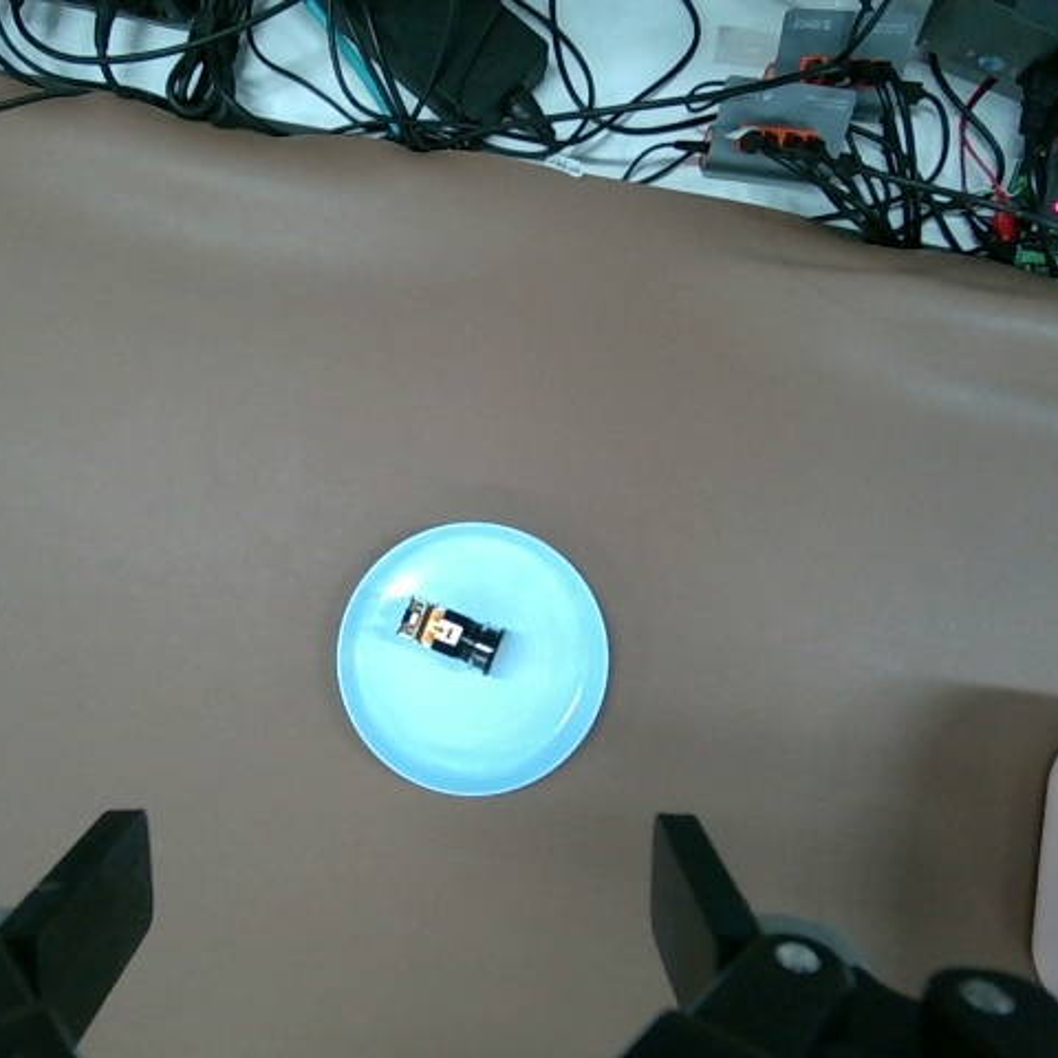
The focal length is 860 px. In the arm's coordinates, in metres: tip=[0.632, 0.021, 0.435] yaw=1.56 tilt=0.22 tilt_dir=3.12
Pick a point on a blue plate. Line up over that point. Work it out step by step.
Blue plate: pixel (463, 732)
Spot straight below the gripper: (441, 708)
Error right in the picture ≈ 0.016 m
Error up in the picture ≈ -0.018 m
Picture right, in the arm's axes = (cos(yaw), sin(yaw)) = (cos(1.56), sin(1.56)) = (0.011, 1.000)
Picture up, in the arm's axes = (-sin(yaw), cos(yaw)) = (-1.000, 0.011)
Move = error right × picture right + error up × picture up = 0.016 × (0.011, 1.000) + (-0.018) × (-1.000, 0.011) = (0.018, 0.016) m
New position = tip + move = (0.632, 0.021) + (0.018, 0.016) = (0.650, 0.037) m
Distance to move = √(0.018² + 0.016²) = 0.024 m
Lined up before moving (within 0.02 m)? 0.024 ≥ 0.02, so no
